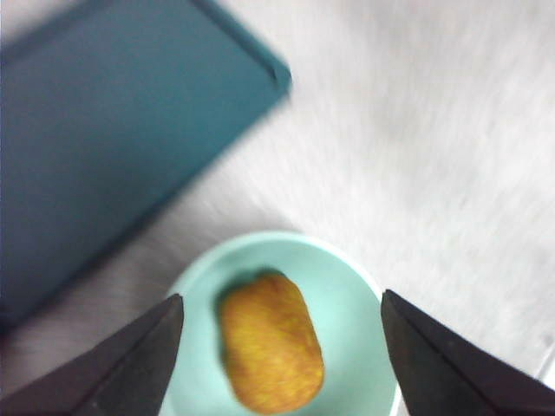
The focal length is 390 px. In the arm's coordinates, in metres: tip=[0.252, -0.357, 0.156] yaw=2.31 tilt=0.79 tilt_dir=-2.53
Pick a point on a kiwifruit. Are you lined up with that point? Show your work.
Kiwifruit: pixel (270, 342)
Spot straight below the gripper: (266, 335)
Error right in the picture ~ 0.002 m
Error up in the picture ~ -0.003 m
Picture right, in the arm's axes = (cos(yaw), sin(yaw)) = (cos(2.31), sin(2.31)) = (-0.674, 0.739)
Picture up, in the arm's axes = (-sin(yaw), cos(yaw)) = (-0.739, -0.674)
Move = error right * picture right + error up * picture up = 0.002 * (-0.674, 0.739) + (-0.003) * (-0.739, -0.674) = (0.001, 0.004) m
Goal = tip + move = (0.252, -0.357) + (0.001, 0.004) = (0.253, -0.353) m
Length of the move = sqrt(0.001**2 + 0.004**2) = 0.004 m
Lined up (within 0.02 m)? 0.004 < 0.02, so yes
